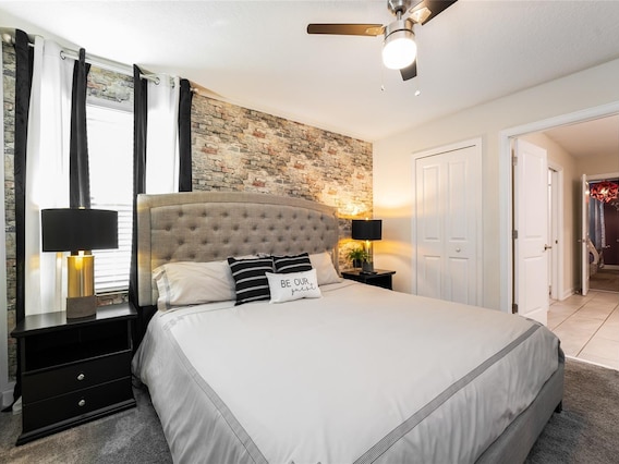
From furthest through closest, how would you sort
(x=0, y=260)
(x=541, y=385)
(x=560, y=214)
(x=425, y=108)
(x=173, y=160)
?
1. (x=560, y=214)
2. (x=425, y=108)
3. (x=173, y=160)
4. (x=0, y=260)
5. (x=541, y=385)

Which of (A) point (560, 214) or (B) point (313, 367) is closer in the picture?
(B) point (313, 367)

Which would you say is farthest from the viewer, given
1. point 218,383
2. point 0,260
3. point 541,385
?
point 0,260

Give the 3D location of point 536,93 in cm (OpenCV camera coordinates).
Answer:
(225, -137, 278)

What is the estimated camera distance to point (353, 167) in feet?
14.1

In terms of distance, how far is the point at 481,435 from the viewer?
1094mm

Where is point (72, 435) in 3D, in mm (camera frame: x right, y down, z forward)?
(-1453, 1250, 1817)

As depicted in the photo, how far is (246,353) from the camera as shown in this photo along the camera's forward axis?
142cm

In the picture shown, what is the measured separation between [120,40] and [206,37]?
0.65m

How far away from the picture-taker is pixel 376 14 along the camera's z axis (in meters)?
1.86

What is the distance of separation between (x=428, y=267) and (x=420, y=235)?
17.3 inches

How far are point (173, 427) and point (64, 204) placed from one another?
75.2 inches

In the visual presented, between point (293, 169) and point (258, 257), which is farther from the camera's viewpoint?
point (293, 169)

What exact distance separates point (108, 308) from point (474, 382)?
2.51 m

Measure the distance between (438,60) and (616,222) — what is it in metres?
9.20

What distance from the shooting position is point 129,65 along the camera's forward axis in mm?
2546

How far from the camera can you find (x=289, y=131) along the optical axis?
359 centimetres

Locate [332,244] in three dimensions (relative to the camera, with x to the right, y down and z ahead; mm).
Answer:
(310, 165, 3736)

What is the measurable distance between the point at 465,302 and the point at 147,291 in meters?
3.40

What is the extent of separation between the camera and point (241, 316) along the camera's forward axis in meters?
2.02

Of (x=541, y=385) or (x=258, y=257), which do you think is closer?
(x=541, y=385)

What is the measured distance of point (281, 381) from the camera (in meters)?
1.15

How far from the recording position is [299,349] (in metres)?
1.44
